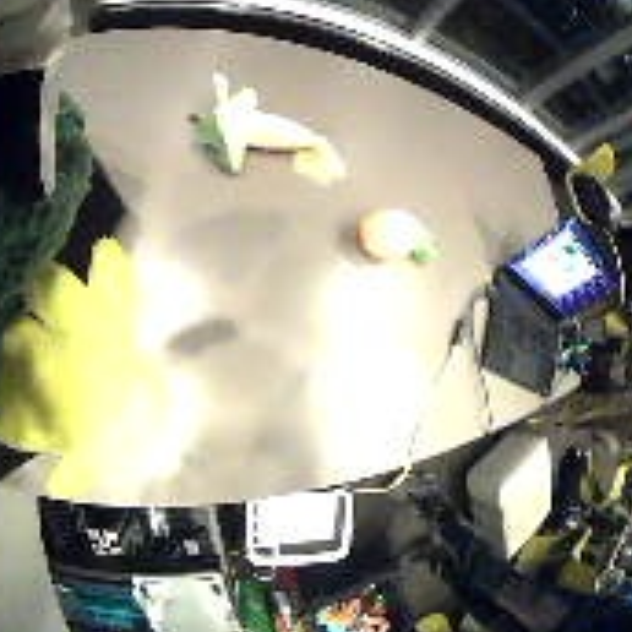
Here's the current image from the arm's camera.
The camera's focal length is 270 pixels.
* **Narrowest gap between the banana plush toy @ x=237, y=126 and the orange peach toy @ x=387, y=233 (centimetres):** 10.2 centimetres
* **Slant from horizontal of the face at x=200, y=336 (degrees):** 0°
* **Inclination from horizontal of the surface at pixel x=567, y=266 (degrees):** 68°
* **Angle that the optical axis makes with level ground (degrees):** 71°
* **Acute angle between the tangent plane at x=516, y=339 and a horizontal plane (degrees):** 0°
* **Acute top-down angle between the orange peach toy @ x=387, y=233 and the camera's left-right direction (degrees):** 9°
